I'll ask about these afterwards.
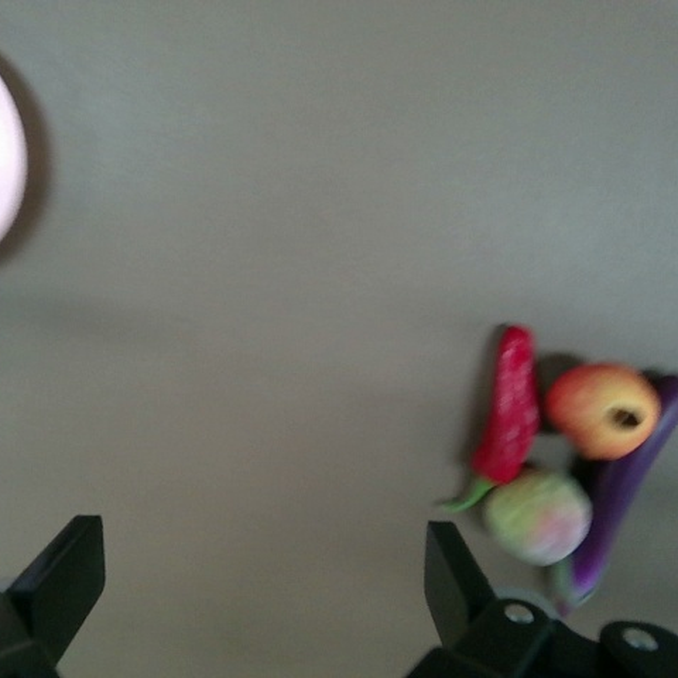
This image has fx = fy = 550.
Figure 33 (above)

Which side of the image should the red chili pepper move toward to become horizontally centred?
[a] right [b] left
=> [b] left
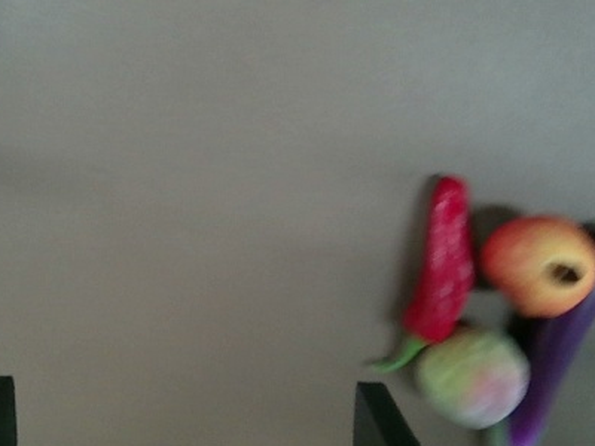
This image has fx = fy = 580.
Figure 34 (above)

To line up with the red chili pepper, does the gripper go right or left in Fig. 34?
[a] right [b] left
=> [a] right
